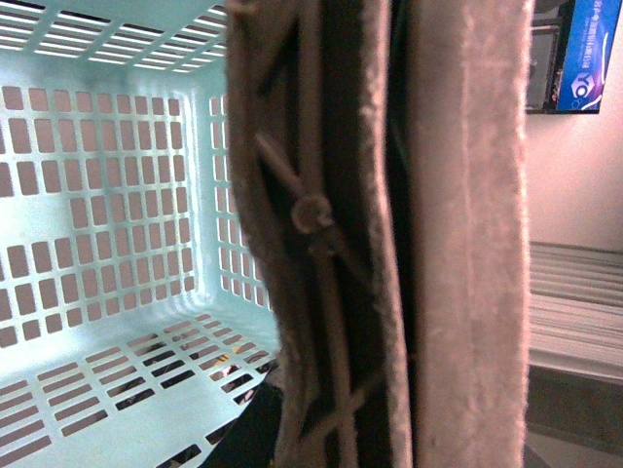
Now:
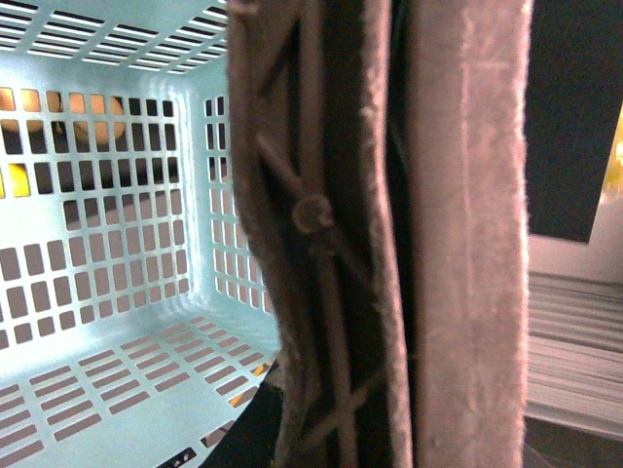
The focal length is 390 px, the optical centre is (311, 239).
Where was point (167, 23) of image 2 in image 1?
[173, 22]
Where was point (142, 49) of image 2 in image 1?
[148, 48]
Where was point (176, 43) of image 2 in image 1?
[182, 42]
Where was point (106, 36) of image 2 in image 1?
[112, 35]
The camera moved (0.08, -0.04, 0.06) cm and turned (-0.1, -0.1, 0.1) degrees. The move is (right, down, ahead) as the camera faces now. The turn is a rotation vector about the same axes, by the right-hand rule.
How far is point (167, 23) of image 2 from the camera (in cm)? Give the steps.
Match in image 1: (173, 22)
Lens distortion: small
Without the rotation = (173, 22) rotated by (0.1, 0.1, -0.1) degrees = (173, 21)
Disparity in x = 173 - 167 = 6 px, too small to triangulate
Depth ≈ 21.8 cm
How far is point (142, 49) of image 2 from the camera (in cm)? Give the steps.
Match in image 1: (148, 48)
Lens distortion: small
Without the rotation = (148, 48) rotated by (0.1, 0.1, -0.1) degrees = (148, 48)
Disparity in x = 148 - 142 = 6 px, too small to triangulate
Depth ≈ 25.6 cm
